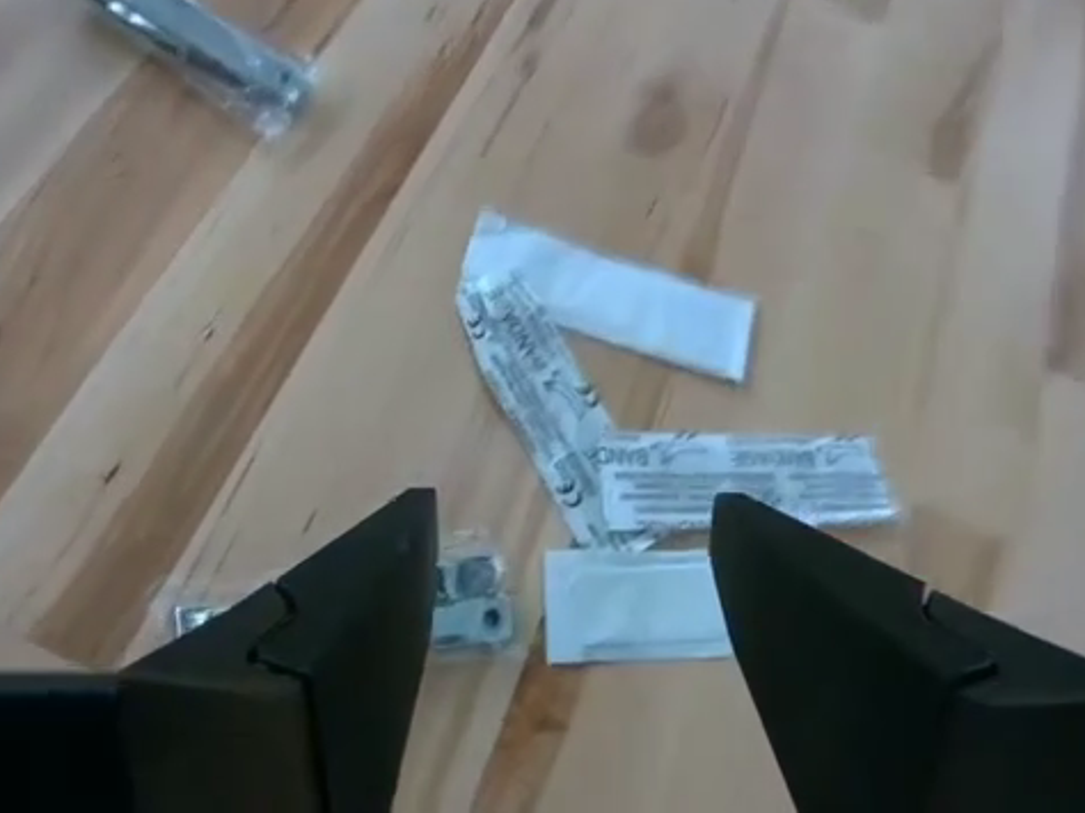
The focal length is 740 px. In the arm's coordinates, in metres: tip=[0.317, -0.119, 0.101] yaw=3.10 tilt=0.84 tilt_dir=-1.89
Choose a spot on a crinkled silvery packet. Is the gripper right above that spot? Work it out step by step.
Crinkled silvery packet: pixel (461, 605)
Spot straight below the gripper: (455, 627)
Offset right in the picture ~ 0.001 m
Offset up in the picture ~ 0.005 m
Picture right, in the arm's axes = (cos(yaw), sin(yaw)) = (cos(3.10), sin(3.10)) = (-0.999, 0.042)
Picture up, in the arm's axes = (-sin(yaw), cos(yaw)) = (-0.042, -0.999)
Move = offset right * picture right + offset up * picture up = 0.001 * (-0.999, 0.042) + 0.005 * (-0.042, -0.999) = (-0.001, -0.005) m
Target = tip + move = (0.317, -0.119) + (-0.001, -0.005) = (0.316, -0.124) m
Distance to move = sqrt((-0.001)**2 + (-0.005)**2) = 0.005 m
Lined up (within 0.02 m)? 0.005 < 0.02, so yes
